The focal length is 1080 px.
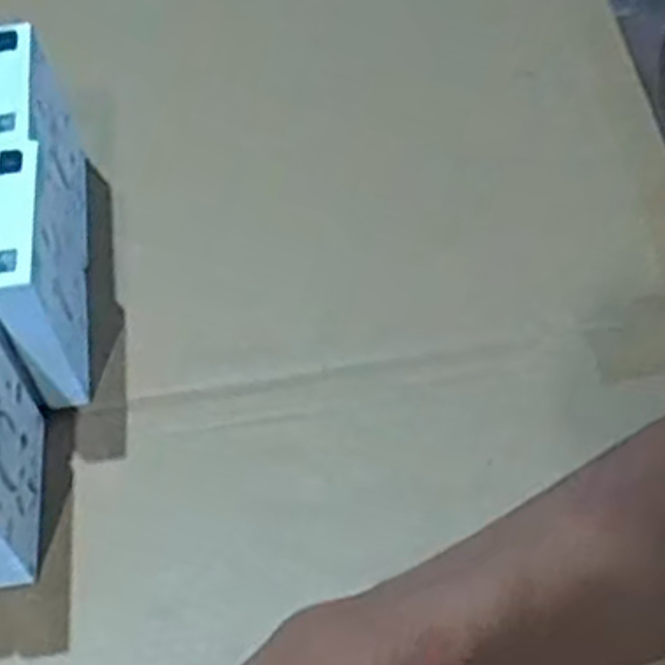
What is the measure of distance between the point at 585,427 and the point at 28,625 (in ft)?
0.822

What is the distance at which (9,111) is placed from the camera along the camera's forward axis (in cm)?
50.9

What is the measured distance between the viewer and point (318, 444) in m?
0.484

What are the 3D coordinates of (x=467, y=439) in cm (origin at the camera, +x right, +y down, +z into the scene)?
(6.1, 4.8, 47.6)

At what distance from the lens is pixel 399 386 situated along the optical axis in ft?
1.634

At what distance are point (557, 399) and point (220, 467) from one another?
155 mm

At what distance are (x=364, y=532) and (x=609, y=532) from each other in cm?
15.7

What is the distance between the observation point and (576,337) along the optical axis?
1.632 ft

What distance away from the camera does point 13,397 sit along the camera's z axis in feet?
1.529

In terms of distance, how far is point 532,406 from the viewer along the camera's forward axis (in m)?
0.483

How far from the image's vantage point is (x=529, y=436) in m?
0.474

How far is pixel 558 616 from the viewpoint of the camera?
0.308 m

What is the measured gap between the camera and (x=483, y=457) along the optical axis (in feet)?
1.545

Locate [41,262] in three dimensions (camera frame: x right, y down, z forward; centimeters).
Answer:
(-12.4, -2.9, 47.2)

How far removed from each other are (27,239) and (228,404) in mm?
114

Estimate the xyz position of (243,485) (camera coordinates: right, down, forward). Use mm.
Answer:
(-39, 68, 471)

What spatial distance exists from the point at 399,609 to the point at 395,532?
0.164 metres
